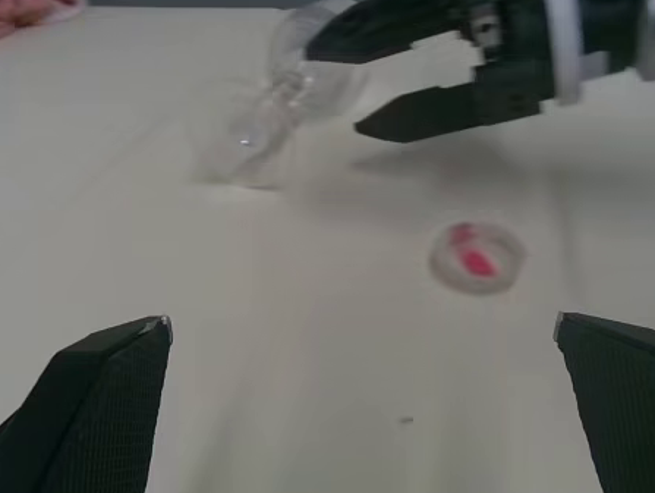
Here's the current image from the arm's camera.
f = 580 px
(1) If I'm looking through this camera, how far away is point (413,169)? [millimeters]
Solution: Close to 345 millimeters.
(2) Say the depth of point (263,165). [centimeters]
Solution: I'd say 36.2 centimeters.
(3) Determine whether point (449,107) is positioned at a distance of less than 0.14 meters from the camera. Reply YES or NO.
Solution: NO
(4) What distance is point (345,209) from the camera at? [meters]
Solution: It's 0.320 meters away.
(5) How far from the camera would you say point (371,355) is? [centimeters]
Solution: About 23.6 centimeters.
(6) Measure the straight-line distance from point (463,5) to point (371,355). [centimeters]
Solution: The distance is about 15.9 centimeters.
